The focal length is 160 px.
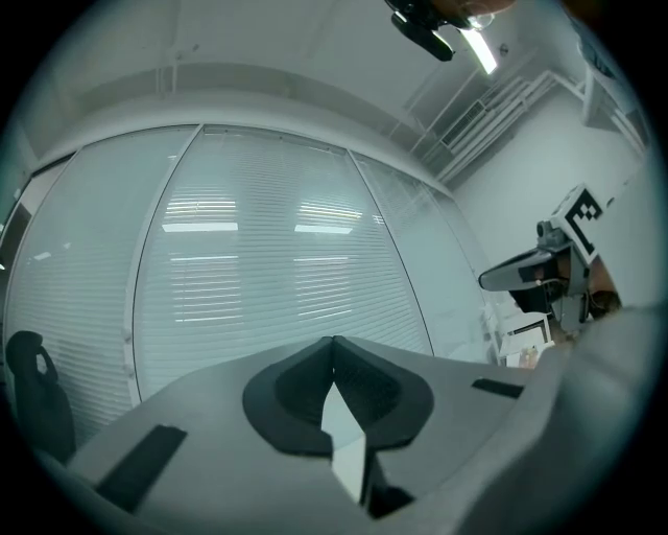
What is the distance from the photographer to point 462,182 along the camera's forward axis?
2233 mm

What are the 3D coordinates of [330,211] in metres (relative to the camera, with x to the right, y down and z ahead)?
(-0.014, -0.257, 0.743)

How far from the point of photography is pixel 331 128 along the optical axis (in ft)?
4.236

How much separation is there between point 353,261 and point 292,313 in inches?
13.11

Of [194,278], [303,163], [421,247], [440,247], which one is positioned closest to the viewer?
[194,278]

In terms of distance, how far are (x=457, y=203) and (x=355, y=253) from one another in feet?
9.647

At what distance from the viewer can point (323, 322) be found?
50.2cm

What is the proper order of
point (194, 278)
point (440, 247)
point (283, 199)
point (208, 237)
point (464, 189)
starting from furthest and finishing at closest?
point (464, 189), point (440, 247), point (283, 199), point (208, 237), point (194, 278)

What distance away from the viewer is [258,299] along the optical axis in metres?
0.448

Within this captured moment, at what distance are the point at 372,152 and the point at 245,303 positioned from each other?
1.738 meters

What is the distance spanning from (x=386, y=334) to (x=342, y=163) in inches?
44.39

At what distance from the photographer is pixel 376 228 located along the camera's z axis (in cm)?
83.6

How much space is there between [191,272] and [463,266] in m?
1.847

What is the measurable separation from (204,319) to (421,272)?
100.6 cm

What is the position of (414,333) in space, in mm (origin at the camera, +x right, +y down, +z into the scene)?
(375, 319, 640)

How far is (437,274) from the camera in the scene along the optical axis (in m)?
0.924

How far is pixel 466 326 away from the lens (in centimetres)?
84.9

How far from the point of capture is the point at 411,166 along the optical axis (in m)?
1.853

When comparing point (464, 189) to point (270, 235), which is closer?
point (270, 235)

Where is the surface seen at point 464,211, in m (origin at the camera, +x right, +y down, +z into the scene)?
(2.334, -0.936, 2.227)

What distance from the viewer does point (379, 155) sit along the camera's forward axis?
1449mm

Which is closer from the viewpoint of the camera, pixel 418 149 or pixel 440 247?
pixel 440 247

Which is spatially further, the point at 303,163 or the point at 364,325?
the point at 303,163
